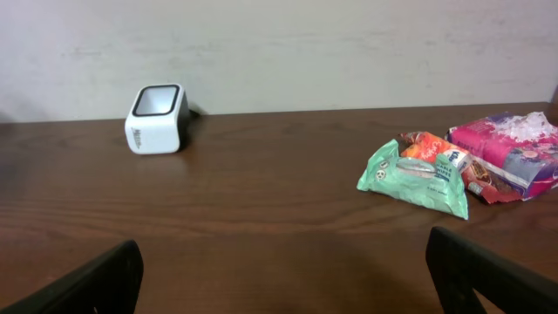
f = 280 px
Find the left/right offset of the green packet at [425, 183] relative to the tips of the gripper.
Right 17.2 centimeters

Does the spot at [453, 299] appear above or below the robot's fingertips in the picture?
Below

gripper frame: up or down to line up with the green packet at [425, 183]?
Down

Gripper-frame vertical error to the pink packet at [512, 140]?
Down 5.8 centimeters

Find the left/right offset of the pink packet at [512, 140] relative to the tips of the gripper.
Right 29.6 centimeters

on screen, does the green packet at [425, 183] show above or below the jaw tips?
Above

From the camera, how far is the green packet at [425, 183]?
32.9 centimeters

